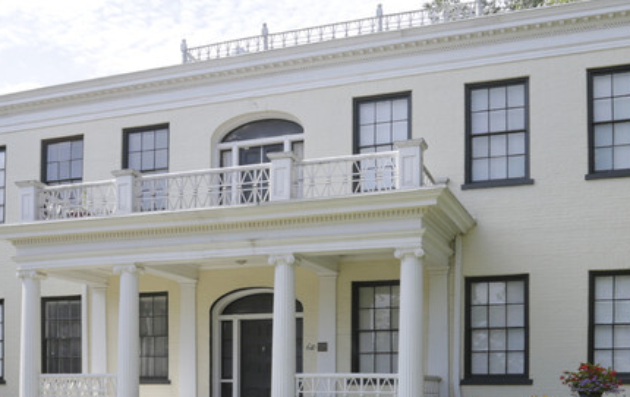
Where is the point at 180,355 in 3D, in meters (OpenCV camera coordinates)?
(-2.74, 3.22, 19.25)

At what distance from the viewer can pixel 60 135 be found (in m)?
21.7

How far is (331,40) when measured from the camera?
61.2 ft

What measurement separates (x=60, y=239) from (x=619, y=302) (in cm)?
1055

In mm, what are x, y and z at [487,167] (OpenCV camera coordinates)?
(3261, -581, 17653)

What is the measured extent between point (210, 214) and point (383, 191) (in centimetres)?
320

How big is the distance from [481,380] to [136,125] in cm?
938

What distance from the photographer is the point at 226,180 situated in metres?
18.7

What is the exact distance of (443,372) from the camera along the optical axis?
55.8ft

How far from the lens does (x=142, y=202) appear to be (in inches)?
761

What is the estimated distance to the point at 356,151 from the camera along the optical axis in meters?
18.6

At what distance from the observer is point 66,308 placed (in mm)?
21242

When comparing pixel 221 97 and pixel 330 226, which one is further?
pixel 221 97

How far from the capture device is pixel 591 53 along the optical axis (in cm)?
1689

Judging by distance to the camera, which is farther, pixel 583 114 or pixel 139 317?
pixel 139 317

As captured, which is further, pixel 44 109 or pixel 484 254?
pixel 44 109

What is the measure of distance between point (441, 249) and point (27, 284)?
27.2ft

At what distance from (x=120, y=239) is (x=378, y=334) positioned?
5227mm

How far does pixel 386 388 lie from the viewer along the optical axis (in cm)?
1600

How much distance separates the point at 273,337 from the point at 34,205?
5.63 m

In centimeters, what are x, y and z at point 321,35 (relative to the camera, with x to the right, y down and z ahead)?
(15, -349, 2014)
